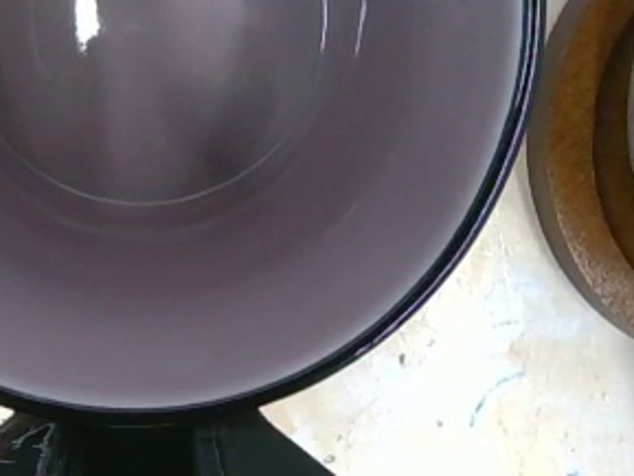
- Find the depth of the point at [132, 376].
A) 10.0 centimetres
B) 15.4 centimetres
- A) 10.0 centimetres
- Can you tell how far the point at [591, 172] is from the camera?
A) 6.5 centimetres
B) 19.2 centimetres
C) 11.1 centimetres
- B) 19.2 centimetres
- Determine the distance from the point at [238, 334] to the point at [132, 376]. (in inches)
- 0.5 inches.
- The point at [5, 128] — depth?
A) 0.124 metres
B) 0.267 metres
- A) 0.124 metres
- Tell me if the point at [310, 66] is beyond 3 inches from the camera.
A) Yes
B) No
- A) Yes
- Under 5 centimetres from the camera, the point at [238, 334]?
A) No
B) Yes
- A) No
